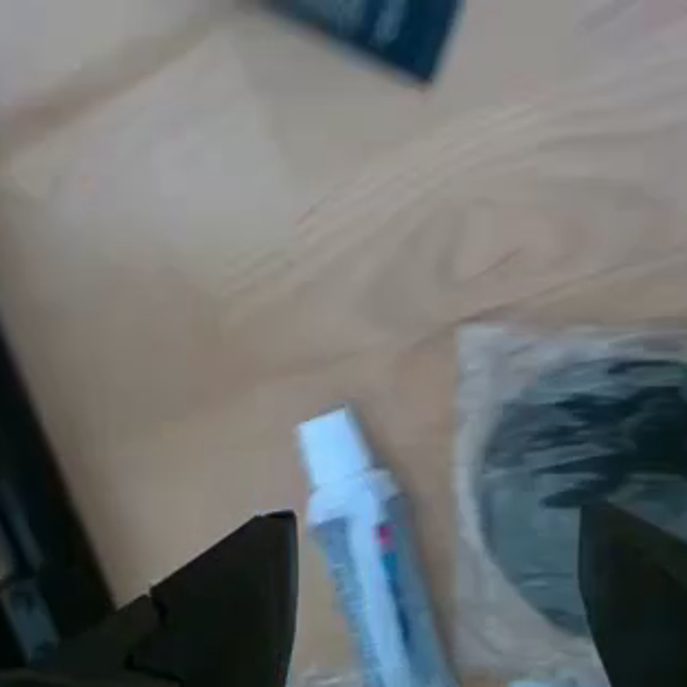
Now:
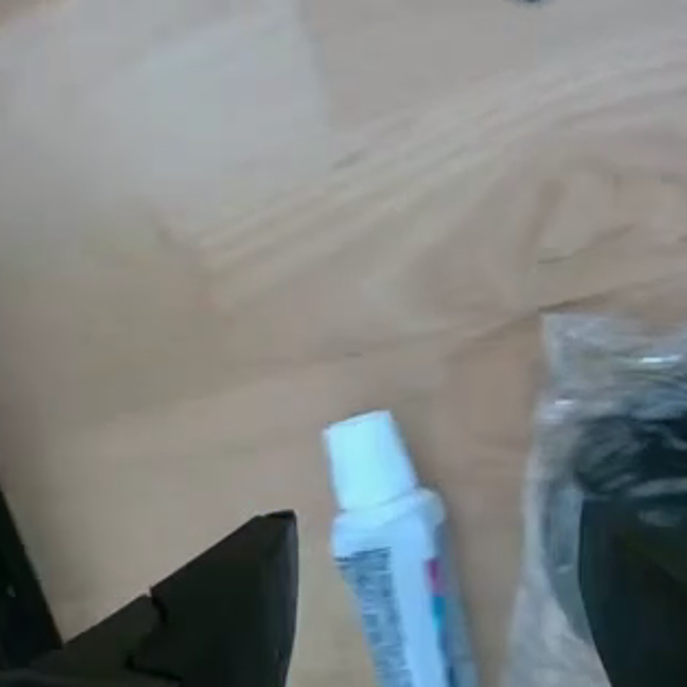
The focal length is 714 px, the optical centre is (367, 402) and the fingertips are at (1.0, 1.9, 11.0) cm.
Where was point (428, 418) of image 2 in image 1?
[379, 411]
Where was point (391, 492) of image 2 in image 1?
[351, 472]
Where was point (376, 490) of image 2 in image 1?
[340, 471]
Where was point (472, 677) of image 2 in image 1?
[429, 623]
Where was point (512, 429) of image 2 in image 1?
[441, 416]
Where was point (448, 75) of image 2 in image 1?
[375, 145]
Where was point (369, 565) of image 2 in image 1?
[335, 529]
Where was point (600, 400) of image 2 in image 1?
[506, 389]
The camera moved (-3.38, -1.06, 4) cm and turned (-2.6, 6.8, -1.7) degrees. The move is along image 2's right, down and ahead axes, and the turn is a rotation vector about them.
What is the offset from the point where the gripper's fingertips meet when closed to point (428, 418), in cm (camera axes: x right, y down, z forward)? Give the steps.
Match in image 1: (379, 411)
Lens distortion: small
Corrected for the turn = (379, 411) rotated by (2.6, -6.8, 1.7) degrees = (294, 378)
Disparity in x = 294 - 428 = -134 px
Pixels from centre = 294 - 367 = -73 px
Depth = (focal length × move right - pixels from centre × move ahead) / disparity = (714 × (-3.38) - (-73) × 4) / (-134) = (-2413.32 - (-292)) / (-134) = -2121.32 / (-134) = 15.8 cm
Right of the camera = (x - centre x) × depth / focal length = (428 - 367) × 15.8 / 714 = 1.3 cm
Down from the camera = (y - centre y) × depth / focal length = (418 - 402) × 15.8 / 714 = 0.4 cm
From the fingertips = (right, down, depth) - fingertips = (1.3, 0.4, 15.8) - (1.0, 1.9, 11.0) = (0.3, -1.5, 4.8) cm
Between the fingers? no
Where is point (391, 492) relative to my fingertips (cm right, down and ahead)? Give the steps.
Match in image 1: (351, 472)
Lens distortion: small
Corrected for the turn = (351, 472) rotated by (2.6, -6.8, 1.7) degrees = (264, 438)
Disparity in x = 264 - 391 = -127 px
Pixels from centre = 264 - 367 = -103 px
Depth = (focal length × move right - pixels from centre × move ahead) / disparity = (714 × (-3.38) - (-103) × 4) / (-127) = (-2413.32 - (-412)) / (-127) = -2001.32 / (-127) = 15.8 cm
Right of the camera = (x - centre x) × depth / focal length = (391 - 367) × 15.8 / 714 = 0.5 cm
Down from the camera = (y - centre y) × depth / focal length = (492 - 402) × 15.8 / 714 = 2.0 cm
From the fingertips = (right, down, depth) - fingertips = (0.5, 2.0, 15.8) - (1.0, 1.9, 11.0) = (-0.5, 0.1, 4.8) cm
Between the fingers? no
